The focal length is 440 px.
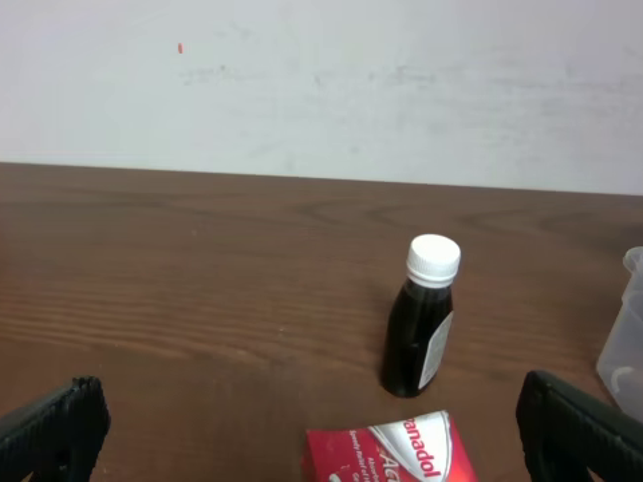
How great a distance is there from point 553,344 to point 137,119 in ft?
1.80

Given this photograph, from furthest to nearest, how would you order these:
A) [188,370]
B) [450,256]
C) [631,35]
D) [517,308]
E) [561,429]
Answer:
[631,35]
[517,308]
[188,370]
[450,256]
[561,429]

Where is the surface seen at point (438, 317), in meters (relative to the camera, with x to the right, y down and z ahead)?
(0.073, 0.048, 0.274)

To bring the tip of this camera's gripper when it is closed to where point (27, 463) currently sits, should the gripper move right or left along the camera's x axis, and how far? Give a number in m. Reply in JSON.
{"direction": "left", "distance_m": 0.042}

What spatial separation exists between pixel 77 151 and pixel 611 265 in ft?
2.25

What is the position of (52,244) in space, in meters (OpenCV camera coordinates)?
(-0.288, 0.004, 0.451)

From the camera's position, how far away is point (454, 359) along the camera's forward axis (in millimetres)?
336

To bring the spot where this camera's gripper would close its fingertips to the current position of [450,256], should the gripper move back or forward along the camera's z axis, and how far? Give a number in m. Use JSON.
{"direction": "forward", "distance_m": 0.163}

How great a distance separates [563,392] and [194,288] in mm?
353

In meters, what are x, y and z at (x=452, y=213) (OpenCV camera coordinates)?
(0.160, -0.034, 0.542)

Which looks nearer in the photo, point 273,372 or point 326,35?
point 273,372

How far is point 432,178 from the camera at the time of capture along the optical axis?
1.965 ft

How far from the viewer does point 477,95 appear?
21.05 inches

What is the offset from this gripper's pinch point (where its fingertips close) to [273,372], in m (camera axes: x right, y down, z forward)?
(-0.030, 0.063, 0.222)

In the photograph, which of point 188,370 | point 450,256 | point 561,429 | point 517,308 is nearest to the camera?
point 561,429

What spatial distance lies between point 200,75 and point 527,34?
1.269 feet

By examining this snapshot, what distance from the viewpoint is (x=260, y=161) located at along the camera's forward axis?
60.0 cm

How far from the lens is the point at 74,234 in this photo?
0.47 meters

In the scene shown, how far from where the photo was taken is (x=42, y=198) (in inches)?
21.18

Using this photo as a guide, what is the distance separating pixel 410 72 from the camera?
52.4 cm

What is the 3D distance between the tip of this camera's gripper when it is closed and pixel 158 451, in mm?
211

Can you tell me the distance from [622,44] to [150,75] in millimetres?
557

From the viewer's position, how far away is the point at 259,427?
0.909 feet

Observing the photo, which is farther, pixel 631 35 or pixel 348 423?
pixel 631 35

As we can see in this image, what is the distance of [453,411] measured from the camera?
29.6 cm

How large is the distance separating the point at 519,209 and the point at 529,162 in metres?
0.07

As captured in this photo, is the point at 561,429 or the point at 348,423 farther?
the point at 348,423
